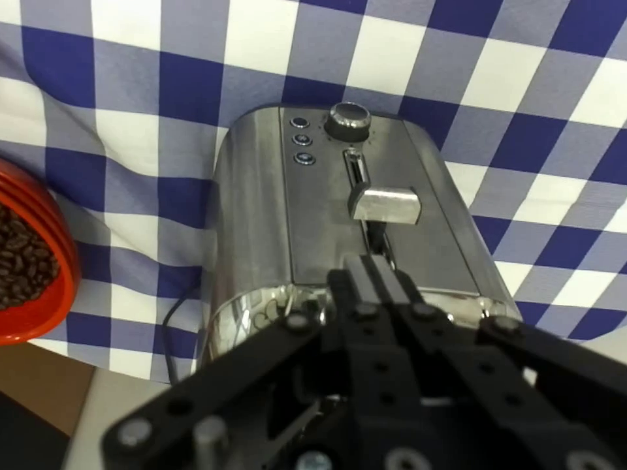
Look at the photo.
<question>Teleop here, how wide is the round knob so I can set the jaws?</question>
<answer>Maybe 0.025 m.</answer>
